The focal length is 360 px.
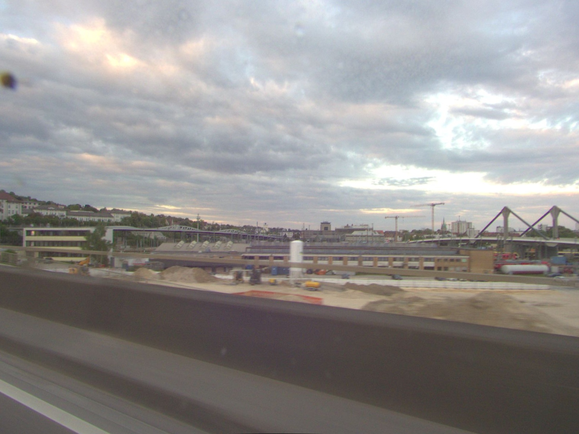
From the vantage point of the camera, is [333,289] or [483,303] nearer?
[483,303]

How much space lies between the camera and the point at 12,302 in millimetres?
5571

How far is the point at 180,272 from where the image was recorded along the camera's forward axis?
251 ft

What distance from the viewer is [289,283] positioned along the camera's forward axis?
2906 inches

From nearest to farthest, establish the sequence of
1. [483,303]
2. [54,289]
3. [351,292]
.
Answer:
[54,289], [483,303], [351,292]

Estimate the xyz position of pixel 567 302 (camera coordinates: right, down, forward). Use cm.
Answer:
(5154, 1538, 6767)

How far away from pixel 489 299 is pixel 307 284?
112ft

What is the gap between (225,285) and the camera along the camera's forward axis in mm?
71118

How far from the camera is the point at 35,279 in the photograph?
213 inches

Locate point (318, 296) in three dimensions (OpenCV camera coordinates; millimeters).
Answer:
(4964, 13338, 62070)

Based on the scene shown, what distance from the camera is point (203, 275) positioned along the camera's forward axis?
7663cm

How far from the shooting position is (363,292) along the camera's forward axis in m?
68.0

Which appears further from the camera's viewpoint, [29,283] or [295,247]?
[295,247]

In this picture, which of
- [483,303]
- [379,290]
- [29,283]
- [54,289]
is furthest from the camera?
[379,290]

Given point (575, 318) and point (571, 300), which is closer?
point (575, 318)

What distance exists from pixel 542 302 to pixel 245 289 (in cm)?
5561

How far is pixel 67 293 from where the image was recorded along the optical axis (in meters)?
4.85

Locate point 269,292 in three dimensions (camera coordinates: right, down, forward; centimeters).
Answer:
(-334, 1207, 5890)

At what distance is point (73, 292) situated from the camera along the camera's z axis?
4769mm

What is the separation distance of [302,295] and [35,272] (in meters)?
52.1

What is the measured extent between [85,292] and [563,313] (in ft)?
213

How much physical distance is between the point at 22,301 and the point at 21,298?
8 cm

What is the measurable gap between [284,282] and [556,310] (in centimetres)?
4661
